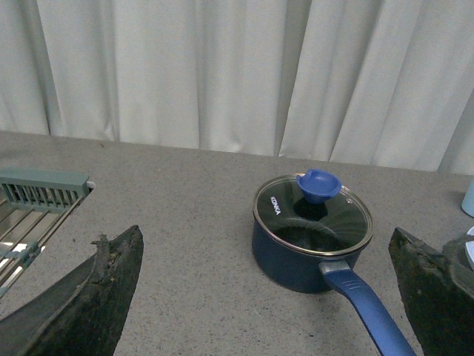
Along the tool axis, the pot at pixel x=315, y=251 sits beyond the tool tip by 7 in.
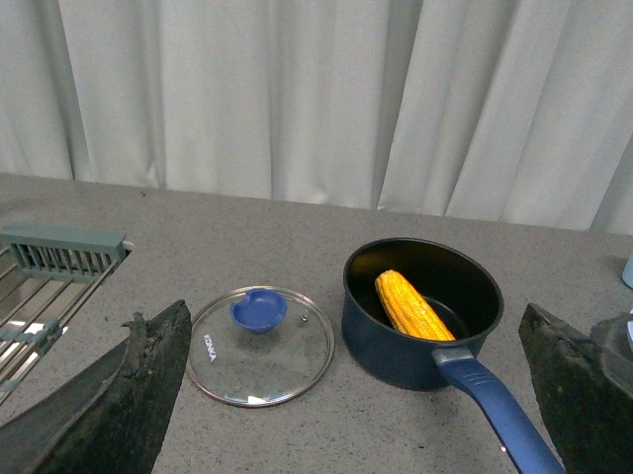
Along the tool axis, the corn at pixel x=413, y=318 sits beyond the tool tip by 9 in.
